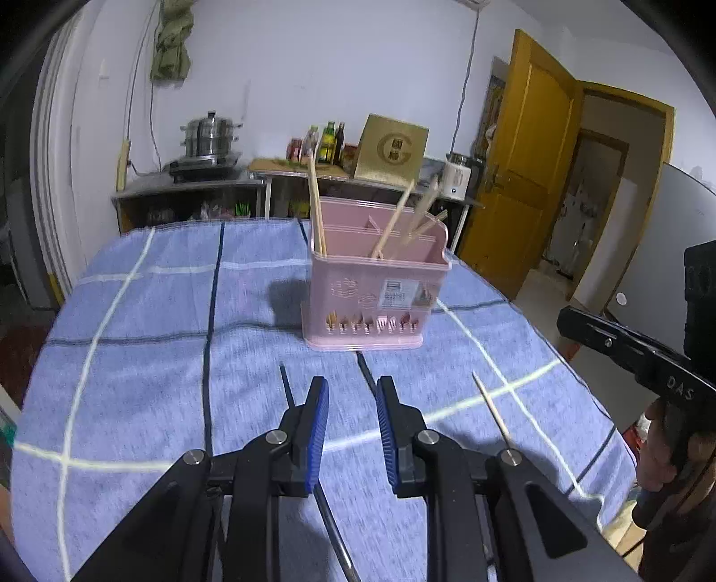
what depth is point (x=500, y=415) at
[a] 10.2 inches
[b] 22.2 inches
[a] 10.2 inches
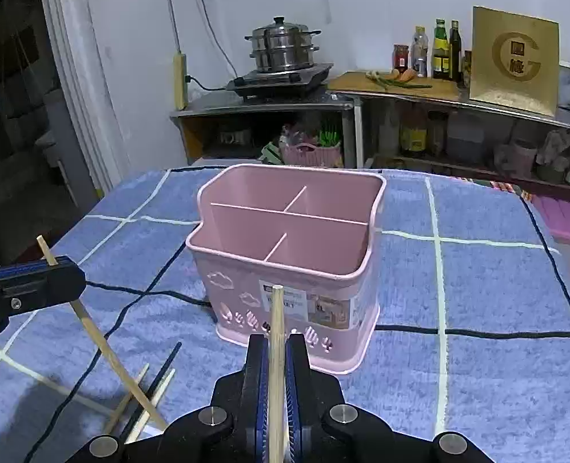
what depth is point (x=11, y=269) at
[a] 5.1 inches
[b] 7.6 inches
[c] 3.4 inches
[a] 5.1 inches
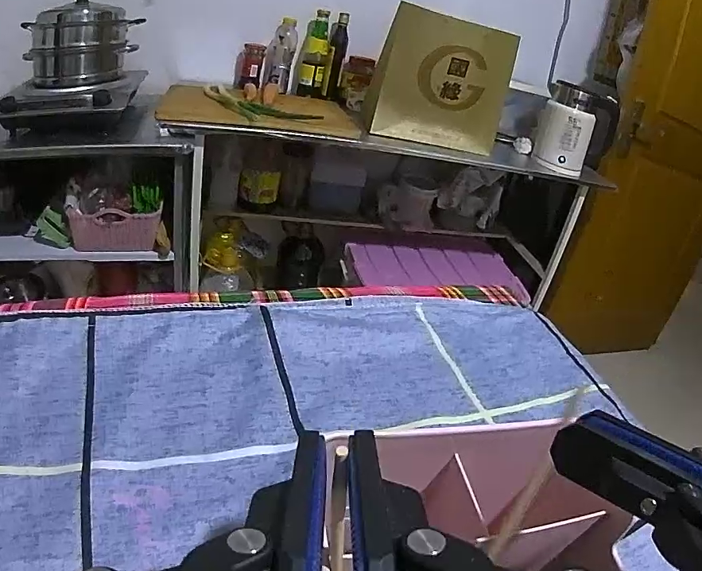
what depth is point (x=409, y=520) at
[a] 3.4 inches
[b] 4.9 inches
[a] 3.4 inches
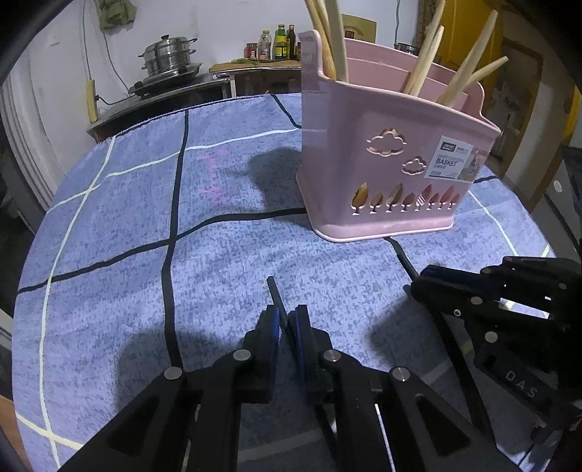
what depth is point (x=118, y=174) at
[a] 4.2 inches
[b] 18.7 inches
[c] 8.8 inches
[c] 8.8 inches
